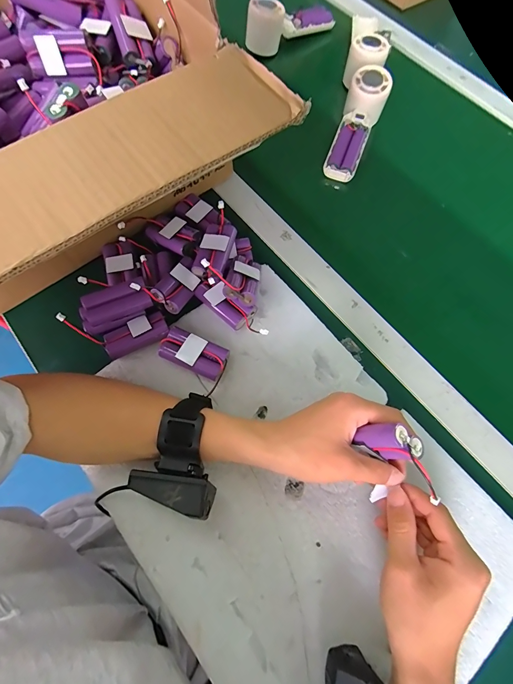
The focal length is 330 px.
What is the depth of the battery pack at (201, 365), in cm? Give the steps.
Endpoints: (160, 342), (222, 375)
Physical size ≈ 7.2 cm
Size in the image = sqrt((222 - 160)^2 + (375 - 342)^2) = 70 px
Depth = focal length * physical size / size in the image = 330 * 7.2 / 70 = 33.9 cm
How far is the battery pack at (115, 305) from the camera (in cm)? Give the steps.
Endpoints: (82, 323), (151, 297)
Physical size ≈ 7.8 cm
Size in the image = sqrt((151 - 82)^2 + (323 - 297)^2) = 74 px
Depth = focal length * physical size / size in the image = 330 * 7.8 / 74 = 34.8 cm
